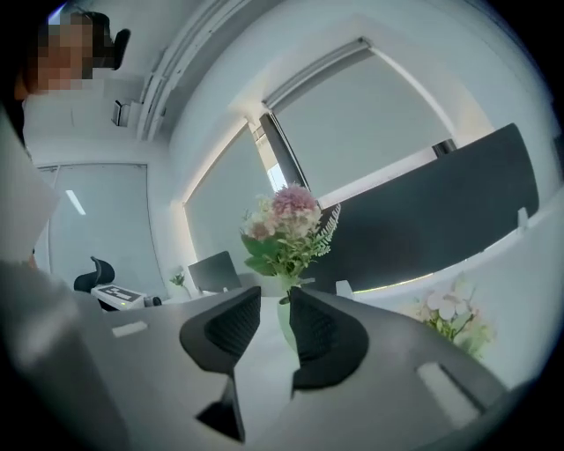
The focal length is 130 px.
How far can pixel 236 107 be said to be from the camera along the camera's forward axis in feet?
1.969

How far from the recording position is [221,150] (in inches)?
34.24

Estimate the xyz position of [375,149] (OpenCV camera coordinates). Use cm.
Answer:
(38.2, -29.2, 41.5)

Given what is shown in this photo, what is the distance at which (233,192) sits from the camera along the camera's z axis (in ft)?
2.696

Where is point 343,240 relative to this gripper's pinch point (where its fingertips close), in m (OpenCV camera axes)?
(0.162, -0.012, 0.195)

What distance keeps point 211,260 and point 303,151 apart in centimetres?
79.4

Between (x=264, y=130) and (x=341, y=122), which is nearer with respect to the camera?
(x=341, y=122)

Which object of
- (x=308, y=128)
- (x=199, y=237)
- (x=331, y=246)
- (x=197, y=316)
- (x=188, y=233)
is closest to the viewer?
(x=197, y=316)

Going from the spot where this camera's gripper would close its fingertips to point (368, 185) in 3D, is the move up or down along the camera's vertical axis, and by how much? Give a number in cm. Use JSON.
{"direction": "up", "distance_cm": 20.7}

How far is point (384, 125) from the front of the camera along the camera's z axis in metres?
0.374

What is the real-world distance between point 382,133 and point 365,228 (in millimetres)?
443

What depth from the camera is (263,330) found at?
297 millimetres

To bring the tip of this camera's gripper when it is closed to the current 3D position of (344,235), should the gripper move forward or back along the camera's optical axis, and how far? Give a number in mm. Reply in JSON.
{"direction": "forward", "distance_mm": 192}

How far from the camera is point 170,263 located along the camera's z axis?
1.113 metres

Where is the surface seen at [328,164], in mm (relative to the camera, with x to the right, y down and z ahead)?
(215, -257, 533)

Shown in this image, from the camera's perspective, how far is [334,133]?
49.2 centimetres

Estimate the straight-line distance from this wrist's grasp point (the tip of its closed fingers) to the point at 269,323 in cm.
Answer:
32.0

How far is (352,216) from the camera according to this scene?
0.281 meters

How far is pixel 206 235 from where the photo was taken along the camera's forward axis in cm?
110.0

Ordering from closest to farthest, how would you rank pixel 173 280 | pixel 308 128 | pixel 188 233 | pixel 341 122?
pixel 341 122 → pixel 308 128 → pixel 173 280 → pixel 188 233

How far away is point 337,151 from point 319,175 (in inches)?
5.22

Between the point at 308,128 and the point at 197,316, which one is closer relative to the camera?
the point at 197,316

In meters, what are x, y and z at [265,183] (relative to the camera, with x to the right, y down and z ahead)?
(-0.069, -0.205, 0.670)

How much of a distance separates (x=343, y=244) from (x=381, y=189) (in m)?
0.152

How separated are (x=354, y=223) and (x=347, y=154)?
36.7 cm

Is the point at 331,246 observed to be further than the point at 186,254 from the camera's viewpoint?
No

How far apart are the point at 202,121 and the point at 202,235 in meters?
0.963
